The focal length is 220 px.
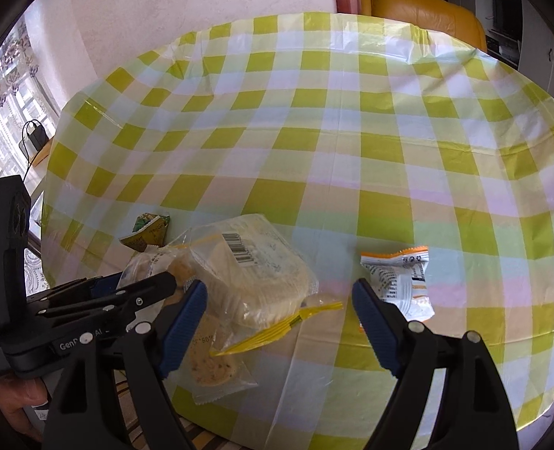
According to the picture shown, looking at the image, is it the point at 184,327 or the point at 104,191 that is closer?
the point at 184,327

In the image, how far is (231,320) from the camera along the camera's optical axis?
0.12 m

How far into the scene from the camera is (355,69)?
32.4 cm

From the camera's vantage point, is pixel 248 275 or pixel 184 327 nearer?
pixel 184 327

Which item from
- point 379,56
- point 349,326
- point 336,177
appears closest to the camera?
point 349,326

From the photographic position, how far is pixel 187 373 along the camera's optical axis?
0.14 meters

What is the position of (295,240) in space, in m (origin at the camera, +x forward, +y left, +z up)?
(0.196, -0.017, -0.014)

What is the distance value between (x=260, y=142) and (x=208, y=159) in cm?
7.5

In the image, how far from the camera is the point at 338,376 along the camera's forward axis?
127 millimetres

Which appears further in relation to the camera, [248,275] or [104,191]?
[104,191]

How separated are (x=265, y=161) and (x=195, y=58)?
391mm

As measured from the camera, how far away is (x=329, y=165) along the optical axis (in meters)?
0.24

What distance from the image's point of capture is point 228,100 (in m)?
0.37

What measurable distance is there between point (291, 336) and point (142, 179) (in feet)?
1.00

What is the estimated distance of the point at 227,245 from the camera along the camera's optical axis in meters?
0.13

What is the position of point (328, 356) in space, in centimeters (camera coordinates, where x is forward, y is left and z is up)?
(13.7, -3.7, -9.4)

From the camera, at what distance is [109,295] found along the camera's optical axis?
0.10 meters

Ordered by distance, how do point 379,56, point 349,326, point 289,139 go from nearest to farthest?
point 349,326 < point 289,139 < point 379,56

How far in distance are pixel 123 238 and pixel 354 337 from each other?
0.23 meters

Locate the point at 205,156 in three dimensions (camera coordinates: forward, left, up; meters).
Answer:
(0.293, 0.102, 0.097)

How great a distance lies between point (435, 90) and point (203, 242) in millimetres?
419

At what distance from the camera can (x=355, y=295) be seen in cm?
10.5

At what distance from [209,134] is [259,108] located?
0.310ft
